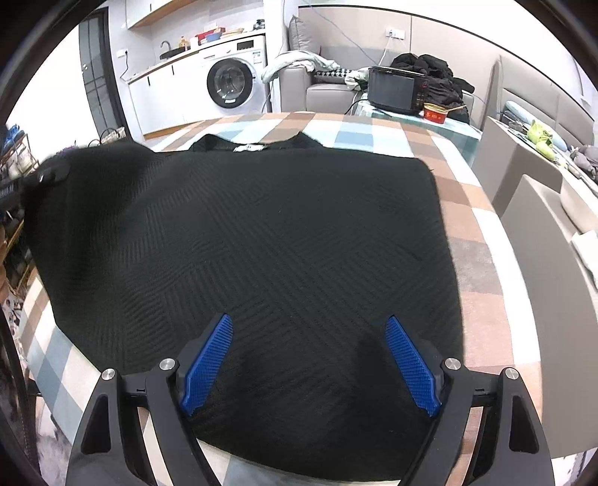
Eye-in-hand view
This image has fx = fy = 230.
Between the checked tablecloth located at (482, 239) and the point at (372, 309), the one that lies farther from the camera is the checked tablecloth located at (482, 239).
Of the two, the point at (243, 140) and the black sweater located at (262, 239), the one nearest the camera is the black sweater located at (262, 239).
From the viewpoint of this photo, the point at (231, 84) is 161.3 centimetres away.
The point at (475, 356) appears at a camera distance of 12.0 centimetres.
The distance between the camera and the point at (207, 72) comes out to 153.6 centimetres.
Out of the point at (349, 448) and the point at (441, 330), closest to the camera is the point at (349, 448).
